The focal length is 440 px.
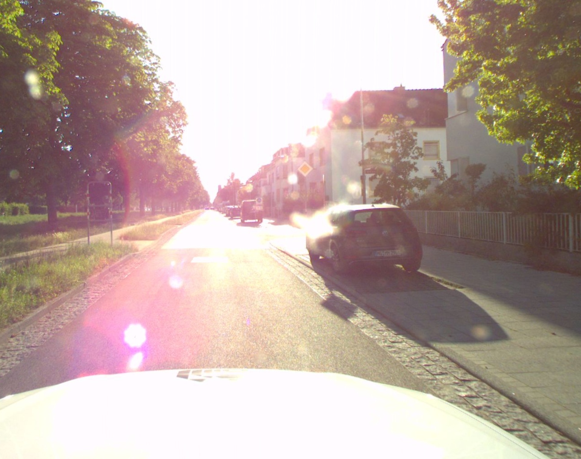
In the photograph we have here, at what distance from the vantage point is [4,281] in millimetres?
6935

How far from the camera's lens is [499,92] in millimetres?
9148

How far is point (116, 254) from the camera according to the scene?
11.5m

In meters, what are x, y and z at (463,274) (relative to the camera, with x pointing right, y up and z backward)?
(3.22, -0.82, -9.46)

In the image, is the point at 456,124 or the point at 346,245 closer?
the point at 346,245

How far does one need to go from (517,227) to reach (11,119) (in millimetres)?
18008

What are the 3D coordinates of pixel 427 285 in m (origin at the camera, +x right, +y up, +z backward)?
(2.31, -0.95, -8.52)

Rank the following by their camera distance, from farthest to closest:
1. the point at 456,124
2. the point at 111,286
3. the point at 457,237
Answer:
the point at 456,124 → the point at 457,237 → the point at 111,286

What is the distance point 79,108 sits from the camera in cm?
1896

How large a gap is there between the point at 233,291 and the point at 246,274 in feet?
6.24

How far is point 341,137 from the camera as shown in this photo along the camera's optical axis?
36.9 m

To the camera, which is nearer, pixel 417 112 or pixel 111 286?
pixel 111 286

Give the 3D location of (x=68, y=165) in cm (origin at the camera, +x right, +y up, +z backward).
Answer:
(-1257, 353, -2278)

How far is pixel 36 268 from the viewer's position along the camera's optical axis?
7817mm

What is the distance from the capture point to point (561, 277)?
901 cm

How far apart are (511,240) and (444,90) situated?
3797mm

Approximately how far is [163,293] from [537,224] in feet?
26.6

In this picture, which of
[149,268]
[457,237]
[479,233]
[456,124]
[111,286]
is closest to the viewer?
[111,286]

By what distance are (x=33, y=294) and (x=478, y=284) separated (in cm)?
738

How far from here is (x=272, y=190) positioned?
70956 millimetres

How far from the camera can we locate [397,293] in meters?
7.69

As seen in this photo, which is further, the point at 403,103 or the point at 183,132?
the point at 403,103

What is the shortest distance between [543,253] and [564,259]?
0.55m
